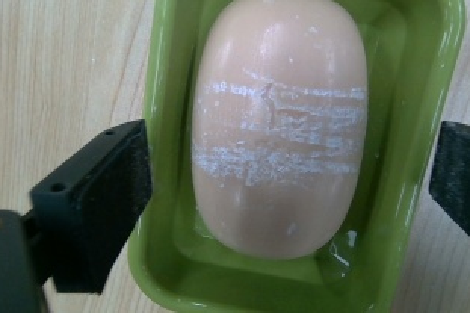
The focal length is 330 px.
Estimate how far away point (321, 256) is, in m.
0.133
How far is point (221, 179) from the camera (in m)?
0.105
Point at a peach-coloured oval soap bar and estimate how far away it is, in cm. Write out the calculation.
Pixel: (281, 91)
Edge pixels: (194, 114), (362, 133)
Size in the image = √((362 - 194)² + (133 - 114)²) = 169 px
True size ≈ 5.4 cm
Distance from the camera = focal length · true size / size in the image = 330 · 5.4 / 169 = 10.5 cm
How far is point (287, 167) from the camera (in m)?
0.102
